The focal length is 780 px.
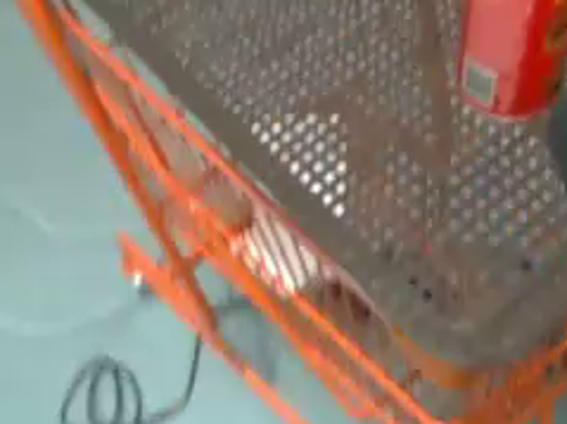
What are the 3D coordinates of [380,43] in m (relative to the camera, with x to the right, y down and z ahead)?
(0.071, -0.126, 0.583)

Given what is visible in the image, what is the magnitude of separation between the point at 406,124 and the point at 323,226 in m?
0.16

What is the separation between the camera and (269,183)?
0.45 m

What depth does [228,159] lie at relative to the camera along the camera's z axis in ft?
1.50

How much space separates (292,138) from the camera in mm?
561

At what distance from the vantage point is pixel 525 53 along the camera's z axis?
46.7 centimetres

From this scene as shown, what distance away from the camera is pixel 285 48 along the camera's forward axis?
1.952 feet

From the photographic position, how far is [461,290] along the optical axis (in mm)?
487

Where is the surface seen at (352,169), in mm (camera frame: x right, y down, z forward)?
(45, -30, 542)

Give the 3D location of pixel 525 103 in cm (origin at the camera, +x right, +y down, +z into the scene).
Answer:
(15.0, -7.0, 50.7)

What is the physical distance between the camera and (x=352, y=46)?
23.07 inches

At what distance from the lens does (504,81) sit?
49.4cm

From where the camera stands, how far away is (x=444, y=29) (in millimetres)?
576
